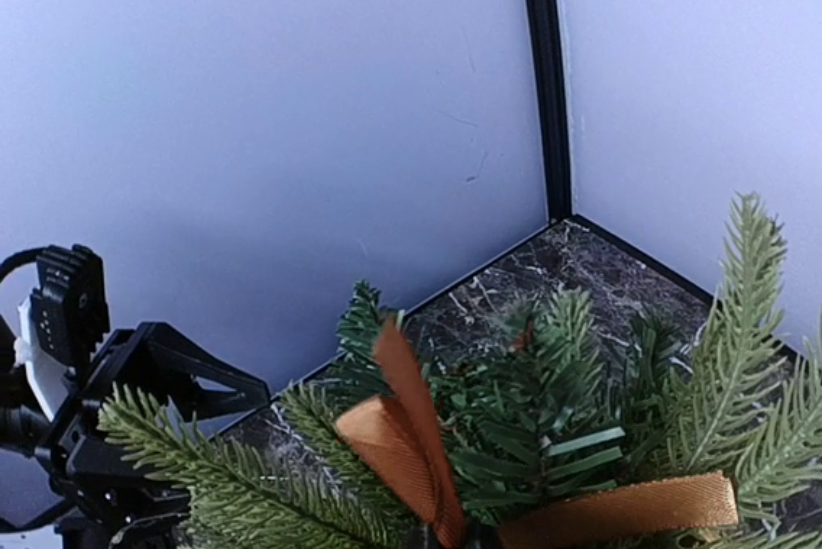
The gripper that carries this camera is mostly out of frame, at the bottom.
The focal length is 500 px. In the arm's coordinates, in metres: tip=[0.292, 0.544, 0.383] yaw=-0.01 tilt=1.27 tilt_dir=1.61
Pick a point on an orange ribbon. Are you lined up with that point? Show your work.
Orange ribbon: pixel (394, 433)
Spot straight below the gripper: (451, 545)
Error right in the image ≈ -0.004 m
Error up in the image ≈ 0.008 m
Image right, in the arm's axes = (cos(yaw), sin(yaw)) = (cos(-0.01), sin(-0.01)) = (1.000, -0.010)
Image up, in the arm's axes = (-sin(yaw), cos(yaw)) = (0.010, 1.000)
Move = error right × image right + error up × image up = -0.004 × (1.000, -0.010) + 0.008 × (0.010, 1.000) = (-0.004, 0.008) m
Goal = tip + move = (0.292, 0.544) + (-0.004, 0.008) = (0.288, 0.552) m
Length of the move = √((-0.004)² + 0.008²) = 0.009 m
Lined up (within 0.02 m)? 0.009 < 0.02, so yes
